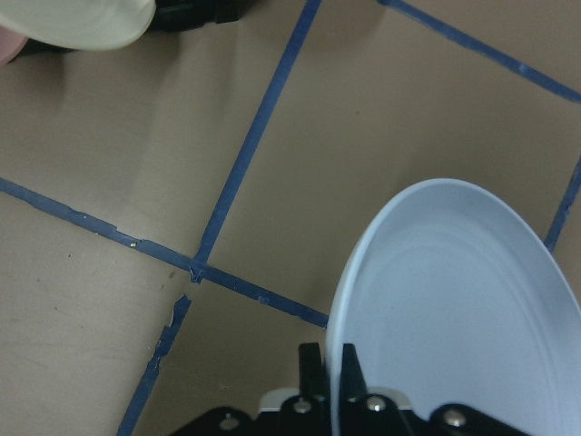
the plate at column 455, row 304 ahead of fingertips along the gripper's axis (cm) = 5.8
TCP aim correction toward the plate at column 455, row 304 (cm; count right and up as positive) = [+7.2, +0.7]
